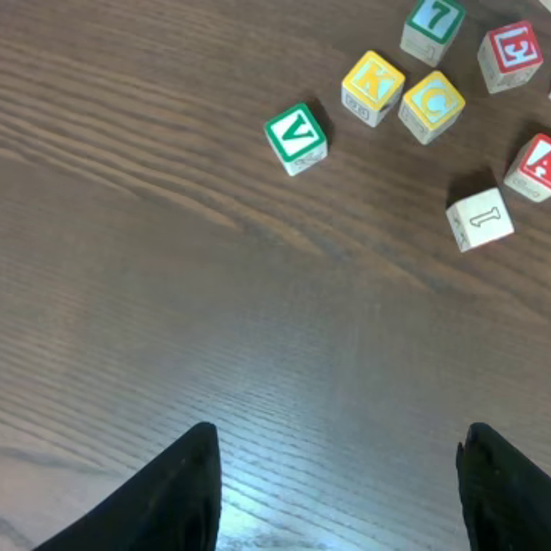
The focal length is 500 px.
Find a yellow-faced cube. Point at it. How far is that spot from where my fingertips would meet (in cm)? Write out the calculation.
Where the fingertips would meet: at (330, 452), depth ≈ 9.5 cm
Yellow-faced cube: at (374, 78), depth ≈ 31.5 cm
Ahead = object depth - fingertip depth = 31.5 - 9.5 = 22.0 cm
Right of the fingertips ≈ 2.5 cm
Down from the fingertips ≈ -15.9 cm
Distance = √(ahead² + right² + down²) = √(22.0² + 2.5² + (-15.9)²) = 27.3 cm
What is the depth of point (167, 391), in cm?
33.3
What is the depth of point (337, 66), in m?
0.348
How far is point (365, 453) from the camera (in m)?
0.329
